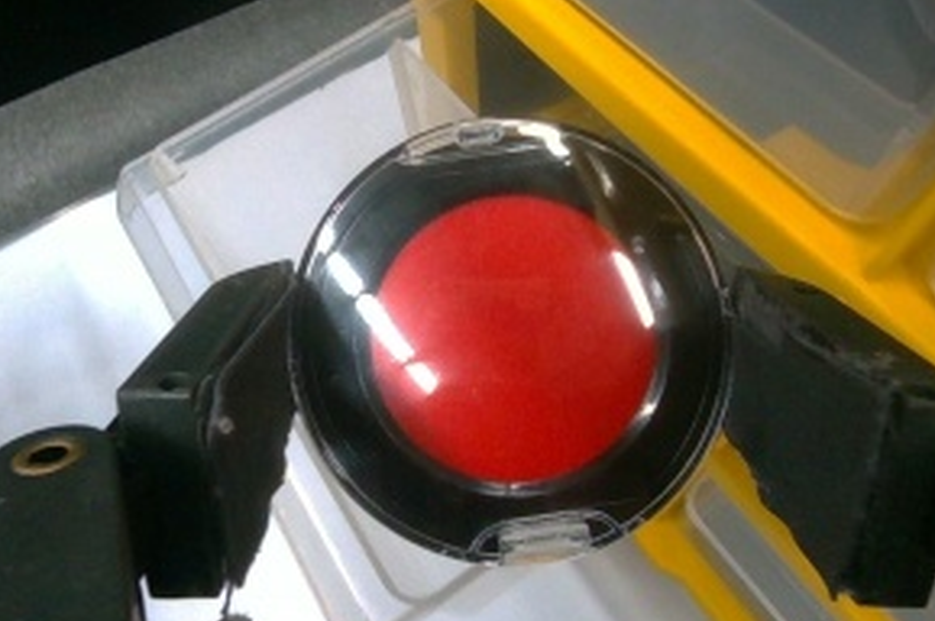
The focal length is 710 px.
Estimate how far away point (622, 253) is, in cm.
8.5
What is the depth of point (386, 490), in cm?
8.3
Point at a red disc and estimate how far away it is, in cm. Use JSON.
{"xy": [509, 318], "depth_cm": 8.4}
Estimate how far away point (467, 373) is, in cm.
8.4
